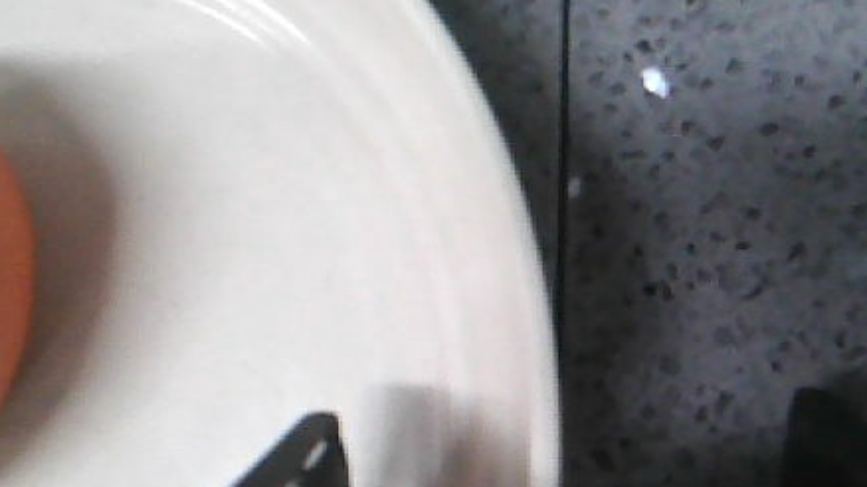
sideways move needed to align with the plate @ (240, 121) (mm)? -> 50 to the left
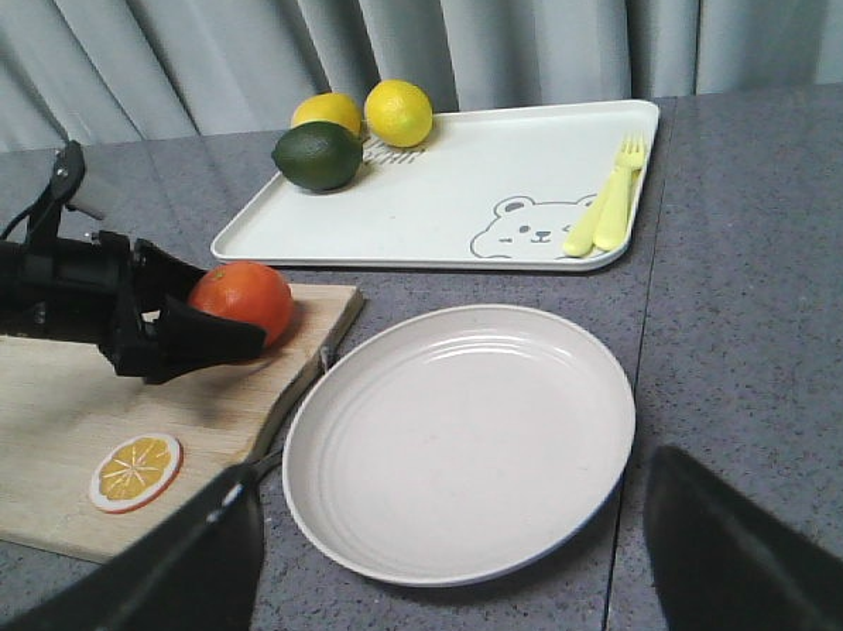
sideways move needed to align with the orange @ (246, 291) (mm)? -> 139 to the left
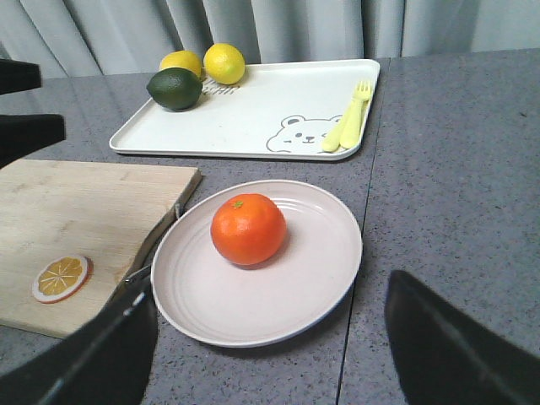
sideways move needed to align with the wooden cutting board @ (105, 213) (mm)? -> 195 to the left
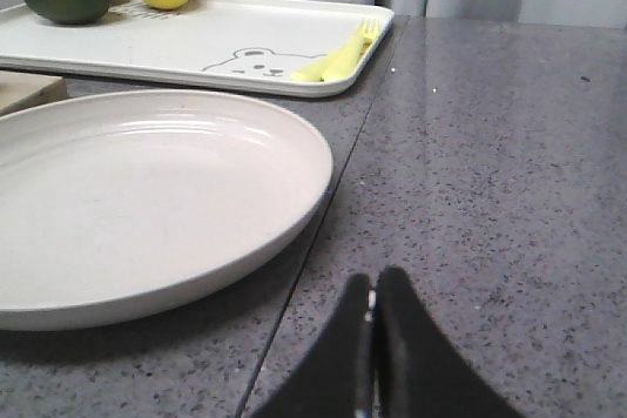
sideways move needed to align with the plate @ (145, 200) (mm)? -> 117 to the left
